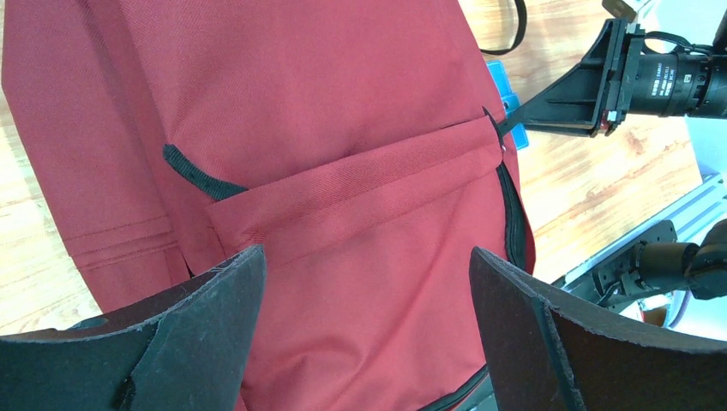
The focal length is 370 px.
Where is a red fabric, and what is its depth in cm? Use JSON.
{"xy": [316, 98], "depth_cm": 22.8}
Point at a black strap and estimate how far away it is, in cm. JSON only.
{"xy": [218, 188], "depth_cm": 18.7}
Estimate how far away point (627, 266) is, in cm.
49.6
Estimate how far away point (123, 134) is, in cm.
21.7
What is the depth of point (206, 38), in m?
0.190
